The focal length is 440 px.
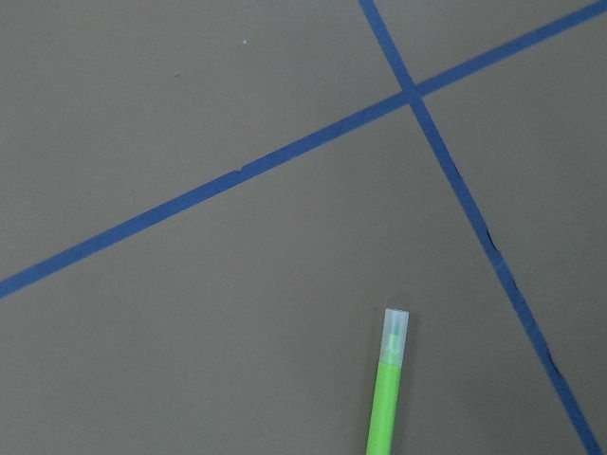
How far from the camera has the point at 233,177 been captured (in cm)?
30.1

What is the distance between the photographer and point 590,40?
1.080ft

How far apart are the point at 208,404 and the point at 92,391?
7.5cm

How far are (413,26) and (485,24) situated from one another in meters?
0.06

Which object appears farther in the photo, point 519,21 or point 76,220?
point 519,21

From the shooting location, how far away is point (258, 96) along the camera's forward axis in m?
0.31

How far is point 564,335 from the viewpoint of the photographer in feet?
1.03

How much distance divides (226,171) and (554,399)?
0.28 meters

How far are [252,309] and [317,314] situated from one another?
4.4 cm

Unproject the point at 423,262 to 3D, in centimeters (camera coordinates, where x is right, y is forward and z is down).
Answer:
(8.4, 30.8, 2.3)

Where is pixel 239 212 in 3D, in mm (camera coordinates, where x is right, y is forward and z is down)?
(-44, 300, -11)

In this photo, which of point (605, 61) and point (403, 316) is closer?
point (403, 316)

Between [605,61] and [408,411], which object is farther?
[605,61]

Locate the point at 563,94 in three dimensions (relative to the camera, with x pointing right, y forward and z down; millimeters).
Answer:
(193, 325, -100)

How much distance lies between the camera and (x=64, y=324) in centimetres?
28.7

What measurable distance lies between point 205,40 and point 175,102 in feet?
0.16

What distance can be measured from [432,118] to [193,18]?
0.600 feet

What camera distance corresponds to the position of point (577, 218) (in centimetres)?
31.9

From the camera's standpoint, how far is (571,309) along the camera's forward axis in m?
0.32

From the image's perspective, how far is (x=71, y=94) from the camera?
29.6 centimetres

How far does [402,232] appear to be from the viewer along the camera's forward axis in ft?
1.01
